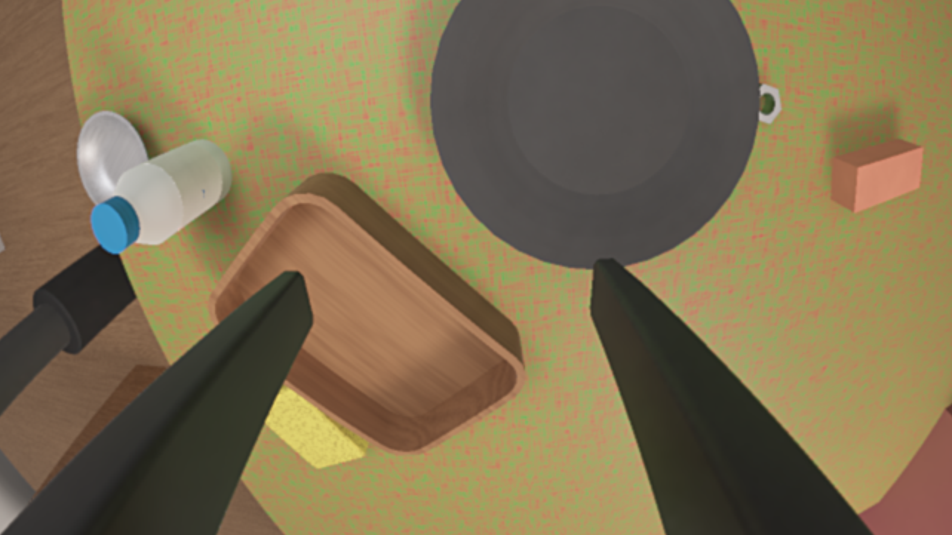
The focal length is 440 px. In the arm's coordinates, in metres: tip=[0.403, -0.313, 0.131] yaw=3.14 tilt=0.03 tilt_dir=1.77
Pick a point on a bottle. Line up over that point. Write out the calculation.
Bottle: at (162, 196)
Spot straight below the gripper: (460, 152)
Gap right in the picture ≈ -0.171 m
Gap up in the picture ≈ 0.004 m
Picture right, in the arm's axes = (cos(yaw), sin(yaw)) = (cos(3.14), sin(3.14)) = (-1.000, 0.002)
Picture up, in the arm's axes = (-sin(yaw), cos(yaw)) = (-0.002, -1.000)
Move = gap right × picture right + gap up × picture up = -0.171 × (-1.000, 0.002) + 0.004 × (-0.002, -1.000) = (0.171, -0.004) m
Target = tip + move = (0.403, -0.313) + (0.171, -0.004) = (0.574, -0.317) m
Length of the move = √(0.171² + (-0.004)²) = 0.171 m
Lined up to begin with (within 0.02 m)? 0.171 ≥ 0.02, so no
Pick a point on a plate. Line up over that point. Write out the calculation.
Plate: at (595, 98)
Spot straight below the gripper: (460, 152)
Gap right in the picture ≈ 0.087 m
Gap up in the picture ≈ 0.029 m
Picture right, in the arm's axes = (cos(yaw), sin(yaw)) = (cos(3.14), sin(3.14)) = (-1.000, 0.002)
Picture up, in the arm's axes = (-sin(yaw), cos(yaw)) = (-0.002, -1.000)
Move = gap right × picture right + gap up × picture up = 0.087 × (-1.000, 0.002) + 0.029 × (-0.002, -1.000) = (-0.087, -0.029) m
Target = tip + move = (0.403, -0.313) + (-0.087, -0.029) = (0.316, -0.342) m
Length of the move = √((-0.087)² + (-0.029)²) = 0.092 m
Lined up to begin with (within 0.02 m)? 0.092 ≥ 0.02, so no
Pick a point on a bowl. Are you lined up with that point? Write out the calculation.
Bowl: at (107, 153)
Spot straight below the gripper: (460, 152)
Gap right in the picture ≈ -0.295 m
Gap up in the picture ≈ 0.024 m
Picture right, in the arm's axes = (cos(yaw), sin(yaw)) = (cos(3.14), sin(3.14)) = (-1.000, 0.002)
Picture up, in the arm's axes = (-sin(yaw), cos(yaw)) = (-0.002, -1.000)
Move = gap right × picture right + gap up × picture up = -0.295 × (-1.000, 0.002) + 0.024 × (-0.002, -1.000) = (0.295, -0.025) m
Target = tip + move = (0.403, -0.313) + (0.295, -0.025) = (0.698, -0.338) m
Length of the move = √(0.295² + (-0.025)²) = 0.296 m
Lined up (within 0.02 m)? 0.296 ≥ 0.02, so no
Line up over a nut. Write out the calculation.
Nut: at (770, 104)
Spot straight below the gripper: (460, 152)
Gap right in the picture ≈ 0.224 m
Gap up in the picture ≈ 0.029 m
Picture right, in the arm's axes = (cos(yaw), sin(yaw)) = (cos(3.14), sin(3.14)) = (-1.000, 0.002)
Picture up, in the arm's axes = (-sin(yaw), cos(yaw)) = (-0.002, -1.000)
Move = gap right × picture right + gap up × picture up = 0.224 × (-1.000, 0.002) + 0.029 × (-0.002, -1.000) = (-0.224, -0.029) m
Target = tip + move = (0.403, -0.313) + (-0.224, -0.029) = (0.179, -0.342) m
Length of the move = √((-0.224)² + (-0.029)²) = 0.226 m
Lined up to begin with (within 0.02 m)? 0.226 ≥ 0.02, so no
